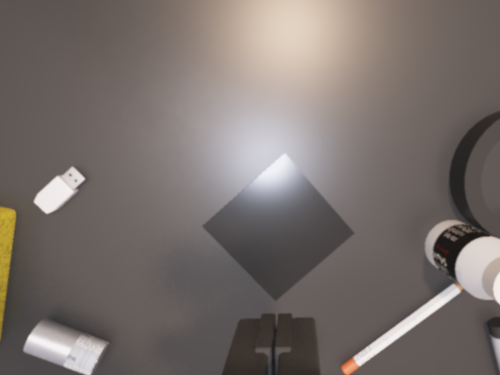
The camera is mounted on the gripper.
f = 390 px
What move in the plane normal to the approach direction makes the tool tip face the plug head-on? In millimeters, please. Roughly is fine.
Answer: Left by 161 mm, then up by 45 mm.
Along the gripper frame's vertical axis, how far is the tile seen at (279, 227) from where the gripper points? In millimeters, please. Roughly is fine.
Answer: Up by 13 mm.
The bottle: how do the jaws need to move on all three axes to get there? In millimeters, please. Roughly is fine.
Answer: Right by 127 mm, then up by 2 mm, then forward by 93 mm.
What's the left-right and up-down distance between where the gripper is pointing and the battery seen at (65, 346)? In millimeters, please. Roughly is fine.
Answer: Left by 161 mm, then down by 69 mm.
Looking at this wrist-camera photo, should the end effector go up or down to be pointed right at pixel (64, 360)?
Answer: Down.
